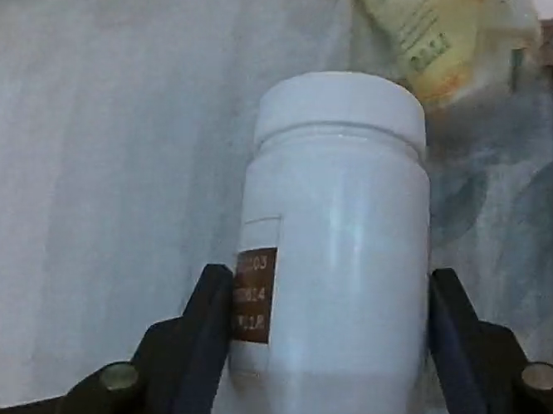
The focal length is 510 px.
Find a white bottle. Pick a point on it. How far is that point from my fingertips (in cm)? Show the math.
Where the fingertips would meet: at (324, 282), depth ≈ 13.1 cm
White bottle: at (327, 350), depth ≈ 8.4 cm
Forward = object depth - fingertip depth = 8.4 - 13.1 = -4.7 cm
Right of the fingertips ≈ 0.1 cm
Down from the fingertips ≈ 0.0 cm
Straight-line distance = √(forward² + right² + down²) = √((-4.7)² + 0.1² + 0.0²) = 4.7 cm
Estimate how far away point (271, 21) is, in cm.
17.2
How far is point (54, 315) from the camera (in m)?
0.137
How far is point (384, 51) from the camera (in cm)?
16.5
